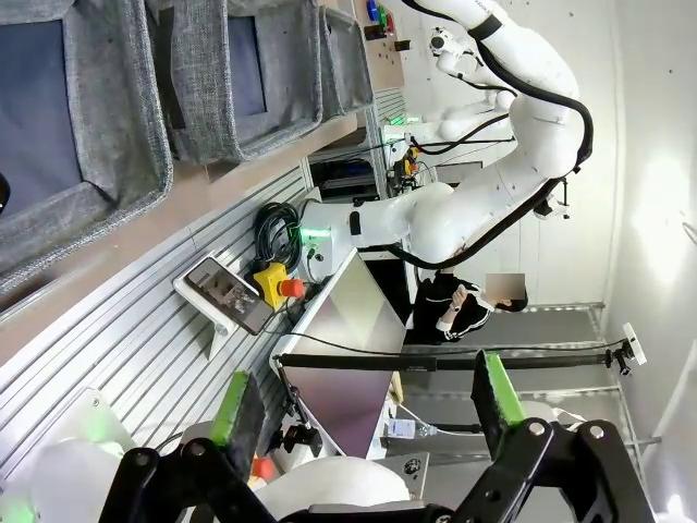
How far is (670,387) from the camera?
2039mm

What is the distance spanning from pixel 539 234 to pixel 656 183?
1348 mm

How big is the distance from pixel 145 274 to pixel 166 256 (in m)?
0.053

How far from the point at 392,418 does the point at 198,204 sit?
1.131m

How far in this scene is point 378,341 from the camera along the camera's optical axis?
3.915 feet

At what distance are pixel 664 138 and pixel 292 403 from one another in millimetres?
2956

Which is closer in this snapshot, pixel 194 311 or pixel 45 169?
pixel 45 169

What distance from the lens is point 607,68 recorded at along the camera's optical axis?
2.522 m

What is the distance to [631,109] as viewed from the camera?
8.251ft

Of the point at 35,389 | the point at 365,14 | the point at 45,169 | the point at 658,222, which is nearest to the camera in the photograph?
the point at 45,169

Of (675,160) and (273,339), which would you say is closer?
(273,339)

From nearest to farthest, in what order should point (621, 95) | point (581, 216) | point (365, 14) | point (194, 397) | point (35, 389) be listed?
1. point (35, 389)
2. point (194, 397)
3. point (365, 14)
4. point (621, 95)
5. point (581, 216)

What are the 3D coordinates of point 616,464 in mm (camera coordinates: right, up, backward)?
(66, -48, -72)

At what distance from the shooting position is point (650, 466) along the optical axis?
206.4 centimetres

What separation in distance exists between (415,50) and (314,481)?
344.8cm

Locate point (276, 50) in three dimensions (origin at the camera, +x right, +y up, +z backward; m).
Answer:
(-0.115, 0.344, -0.551)

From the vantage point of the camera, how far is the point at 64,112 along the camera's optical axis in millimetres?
254

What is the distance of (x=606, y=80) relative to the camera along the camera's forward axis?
101.57 inches

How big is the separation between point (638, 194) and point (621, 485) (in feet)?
11.808

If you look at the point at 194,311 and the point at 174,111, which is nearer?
the point at 174,111

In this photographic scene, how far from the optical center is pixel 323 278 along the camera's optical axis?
107.7cm

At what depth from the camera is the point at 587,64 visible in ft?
8.466

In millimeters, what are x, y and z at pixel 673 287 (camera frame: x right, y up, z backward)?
(2313, -135, -2120)
